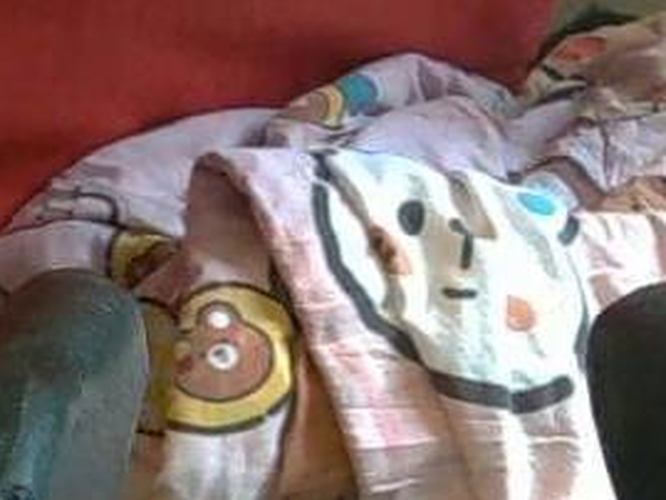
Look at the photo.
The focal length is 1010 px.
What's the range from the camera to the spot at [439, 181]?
538 mm

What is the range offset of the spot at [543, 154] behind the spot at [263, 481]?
324 mm

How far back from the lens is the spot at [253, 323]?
452 mm

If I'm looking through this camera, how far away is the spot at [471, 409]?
449 mm

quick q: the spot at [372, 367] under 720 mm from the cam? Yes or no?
Yes

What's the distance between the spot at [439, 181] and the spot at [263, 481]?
194 mm

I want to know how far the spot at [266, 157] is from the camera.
502 mm

